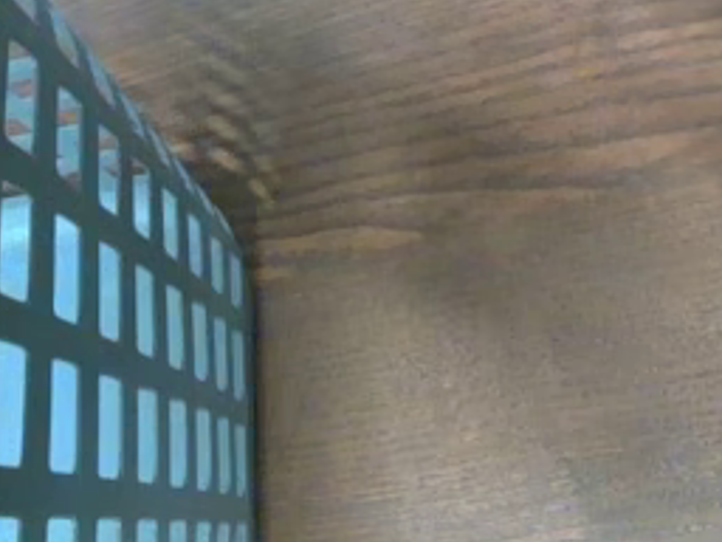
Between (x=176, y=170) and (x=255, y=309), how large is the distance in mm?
111

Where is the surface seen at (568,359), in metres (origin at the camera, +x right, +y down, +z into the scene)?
(0.081, 0.035, 0.369)

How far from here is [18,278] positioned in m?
0.209

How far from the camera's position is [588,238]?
1.245ft

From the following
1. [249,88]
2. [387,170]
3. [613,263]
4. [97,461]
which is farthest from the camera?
[249,88]

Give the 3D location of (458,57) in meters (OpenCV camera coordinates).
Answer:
(0.043, -0.096, 0.417)

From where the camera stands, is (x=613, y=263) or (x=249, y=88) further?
(x=249, y=88)

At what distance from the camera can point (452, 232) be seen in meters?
0.395

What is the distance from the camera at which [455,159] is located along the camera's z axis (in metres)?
0.404

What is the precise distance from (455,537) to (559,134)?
172 millimetres

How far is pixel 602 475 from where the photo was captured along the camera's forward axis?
35.4 centimetres

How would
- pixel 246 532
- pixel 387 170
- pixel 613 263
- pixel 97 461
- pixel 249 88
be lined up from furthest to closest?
pixel 249 88 → pixel 387 170 → pixel 613 263 → pixel 246 532 → pixel 97 461

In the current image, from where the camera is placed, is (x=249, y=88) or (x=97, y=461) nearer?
(x=97, y=461)

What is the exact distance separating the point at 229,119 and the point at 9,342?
0.265 m

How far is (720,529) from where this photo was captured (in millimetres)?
339

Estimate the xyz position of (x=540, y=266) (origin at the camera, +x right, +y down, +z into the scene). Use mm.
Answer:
(73, -2, 382)

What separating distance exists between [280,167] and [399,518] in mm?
166

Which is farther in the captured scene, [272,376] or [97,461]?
[272,376]

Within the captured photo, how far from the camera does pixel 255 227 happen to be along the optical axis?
0.422 m

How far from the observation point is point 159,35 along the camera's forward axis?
46.6 centimetres

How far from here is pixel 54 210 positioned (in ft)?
0.711

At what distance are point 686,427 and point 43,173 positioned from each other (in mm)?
254
